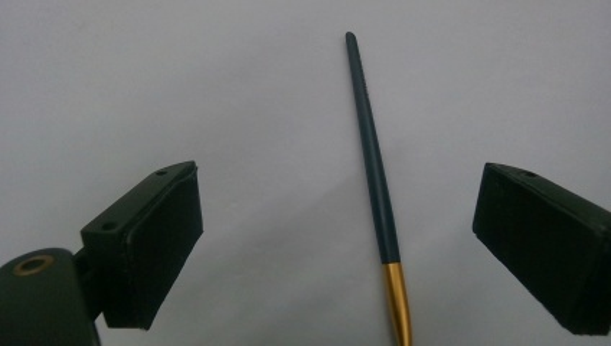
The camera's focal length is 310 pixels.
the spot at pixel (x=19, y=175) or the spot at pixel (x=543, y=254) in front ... spot at pixel (x=543, y=254)
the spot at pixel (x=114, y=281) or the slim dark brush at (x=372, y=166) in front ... spot at pixel (x=114, y=281)
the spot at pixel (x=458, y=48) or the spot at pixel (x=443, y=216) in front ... spot at pixel (x=443, y=216)
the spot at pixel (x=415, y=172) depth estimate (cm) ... 14.0
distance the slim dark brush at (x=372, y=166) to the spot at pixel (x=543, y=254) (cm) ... 7.5
